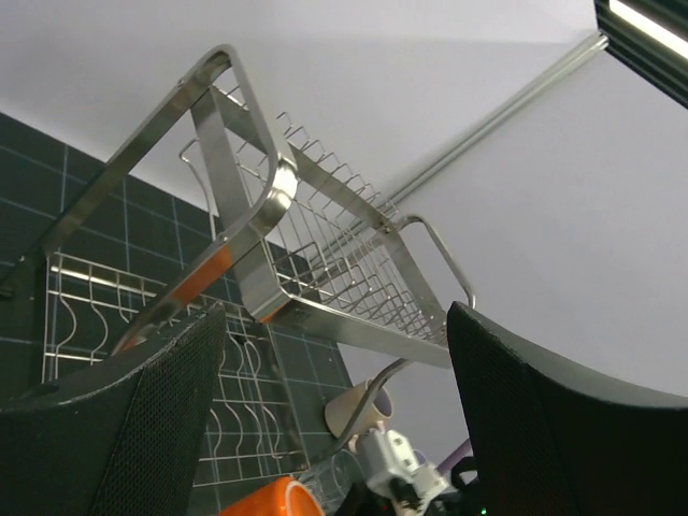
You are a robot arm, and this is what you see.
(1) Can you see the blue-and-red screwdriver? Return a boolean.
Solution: False
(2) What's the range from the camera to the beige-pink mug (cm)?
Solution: Somewhere near 83.6 cm.
